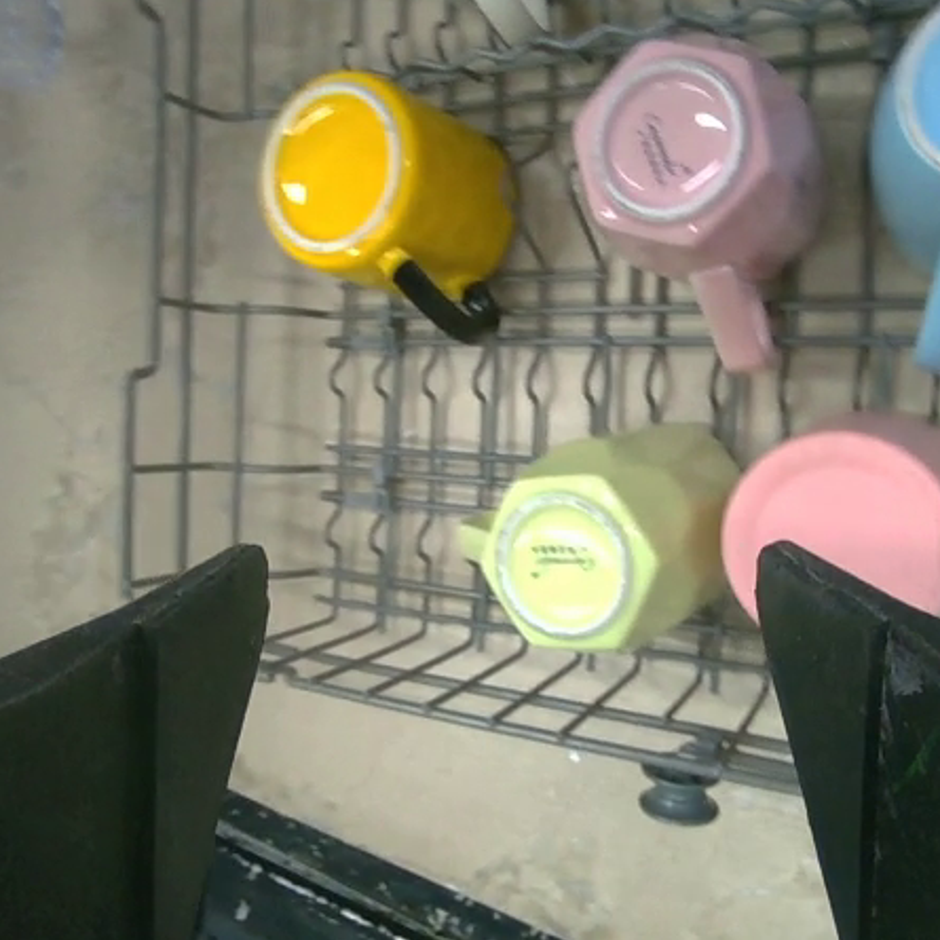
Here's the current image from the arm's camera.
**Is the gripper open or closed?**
It is open.

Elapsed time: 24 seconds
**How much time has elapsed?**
24 seconds have elapsed.

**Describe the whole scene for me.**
A grey wire dish rack sits on a beige, worn-looking surface, seen from above. Several colourful cups and mugs rest upside down in it, in yellow, pink, light green and blue. Two dark gripper fingers reach in from the lower left and lower right.

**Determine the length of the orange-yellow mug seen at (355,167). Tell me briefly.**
Looks like 11.7 centimeters.

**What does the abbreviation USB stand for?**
Universal Serial Bus

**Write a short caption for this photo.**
Colourful mugs rest upside down in a wire dish rack below an open gripper.

